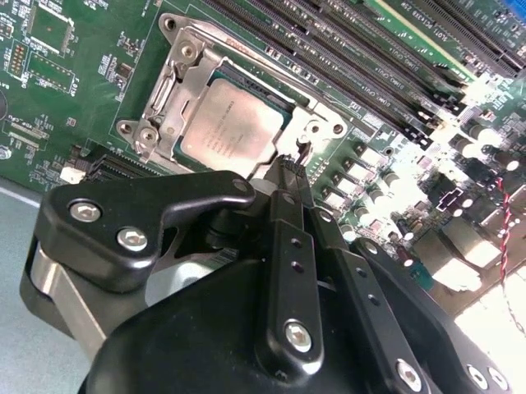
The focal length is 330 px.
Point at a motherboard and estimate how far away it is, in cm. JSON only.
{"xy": [83, 75], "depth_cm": 15.4}
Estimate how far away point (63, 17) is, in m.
0.142
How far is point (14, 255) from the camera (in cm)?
17.1
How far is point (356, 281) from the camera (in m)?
0.088
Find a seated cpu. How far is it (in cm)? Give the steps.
Location: (233, 122)
Edge pixels: (195, 112), (273, 154)
Apparent size = sqrt((273 - 195)^2 + (154 - 112)^2) = 89 px
True size ≈ 4.3 cm
Depth = focal length * true size / apparent size = 330 * 4.3 / 89 = 15.9 cm
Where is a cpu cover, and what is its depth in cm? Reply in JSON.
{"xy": [171, 102], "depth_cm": 15.5}
